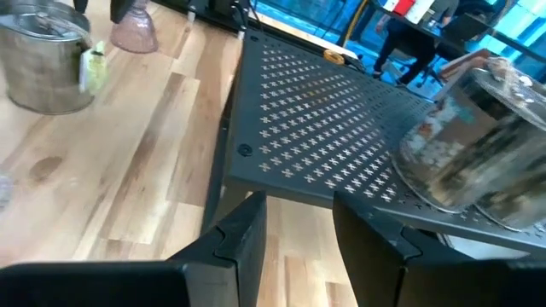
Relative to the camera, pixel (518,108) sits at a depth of 170 millimeters.
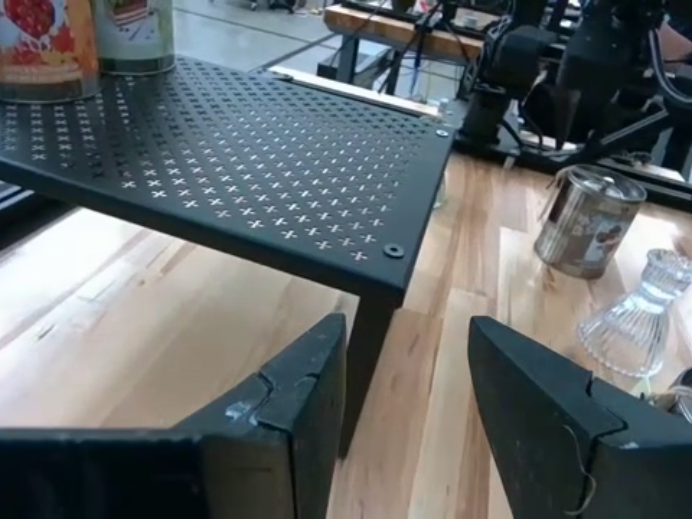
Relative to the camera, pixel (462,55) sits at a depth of 1905 millimeters.
